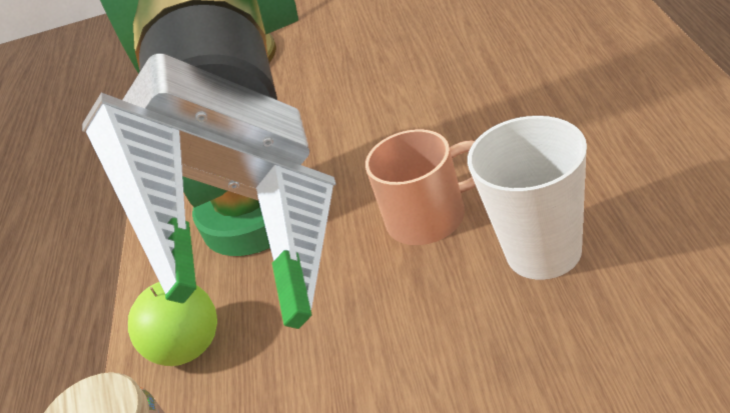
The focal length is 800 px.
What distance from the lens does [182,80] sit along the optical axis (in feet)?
1.149

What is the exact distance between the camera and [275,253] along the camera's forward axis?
1.149ft

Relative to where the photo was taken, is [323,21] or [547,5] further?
[323,21]

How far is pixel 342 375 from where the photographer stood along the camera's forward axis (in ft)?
2.141

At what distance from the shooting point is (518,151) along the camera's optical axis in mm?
671

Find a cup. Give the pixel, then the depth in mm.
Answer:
(537, 212), 608 mm

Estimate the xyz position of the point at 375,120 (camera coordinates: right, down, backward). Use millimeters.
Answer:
(11, -98, -912)

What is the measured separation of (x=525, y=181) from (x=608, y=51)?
287 mm

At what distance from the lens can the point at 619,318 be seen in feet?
2.038

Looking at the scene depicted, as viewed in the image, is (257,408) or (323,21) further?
(323,21)

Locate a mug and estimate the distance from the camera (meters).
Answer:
(424,197), 0.704 meters

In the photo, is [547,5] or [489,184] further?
[547,5]

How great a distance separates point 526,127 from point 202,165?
362 millimetres

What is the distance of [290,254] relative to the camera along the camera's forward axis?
341mm

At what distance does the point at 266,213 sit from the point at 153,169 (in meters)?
0.062

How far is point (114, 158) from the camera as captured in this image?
0.320m

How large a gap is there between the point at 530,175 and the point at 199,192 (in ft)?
0.987

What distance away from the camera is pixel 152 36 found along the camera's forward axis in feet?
1.272

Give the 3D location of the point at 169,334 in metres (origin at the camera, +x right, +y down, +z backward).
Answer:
(-0.161, 0.105, -0.665)
